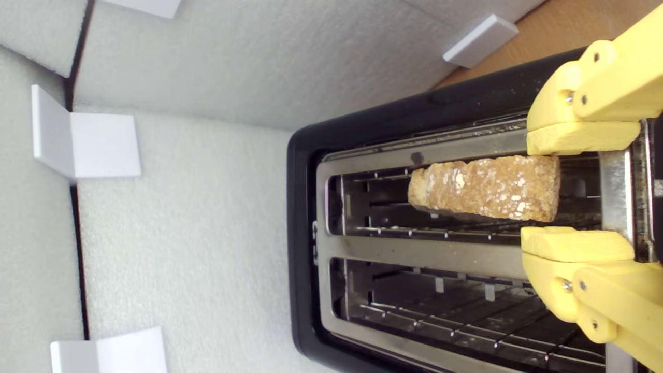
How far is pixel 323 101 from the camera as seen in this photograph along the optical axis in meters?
0.49

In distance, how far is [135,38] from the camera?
342mm

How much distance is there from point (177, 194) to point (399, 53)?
0.29 m

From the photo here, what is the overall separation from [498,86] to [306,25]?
204 millimetres

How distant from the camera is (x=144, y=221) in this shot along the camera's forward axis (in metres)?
0.39

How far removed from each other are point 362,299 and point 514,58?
33.2 centimetres

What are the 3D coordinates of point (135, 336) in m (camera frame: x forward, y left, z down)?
(0.347, 0.164, 0.125)

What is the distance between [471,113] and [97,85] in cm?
35.2

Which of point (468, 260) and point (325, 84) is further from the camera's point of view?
point (325, 84)

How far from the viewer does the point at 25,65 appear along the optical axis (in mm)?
352

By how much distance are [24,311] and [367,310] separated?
26.6 centimetres

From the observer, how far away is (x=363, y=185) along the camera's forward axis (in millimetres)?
354

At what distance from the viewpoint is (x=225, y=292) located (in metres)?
0.41

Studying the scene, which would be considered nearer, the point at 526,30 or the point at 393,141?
the point at 393,141

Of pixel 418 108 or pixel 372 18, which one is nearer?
pixel 418 108

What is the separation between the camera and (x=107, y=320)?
1.124 ft

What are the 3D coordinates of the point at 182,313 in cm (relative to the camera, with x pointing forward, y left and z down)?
(38.0, 13.5, 11.5)

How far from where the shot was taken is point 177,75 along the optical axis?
39.4cm

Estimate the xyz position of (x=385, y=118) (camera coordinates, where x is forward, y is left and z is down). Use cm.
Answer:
(29.5, -5.0, -6.0)

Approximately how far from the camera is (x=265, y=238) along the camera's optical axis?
46.4 centimetres

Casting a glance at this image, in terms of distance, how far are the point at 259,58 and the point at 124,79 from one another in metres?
0.14
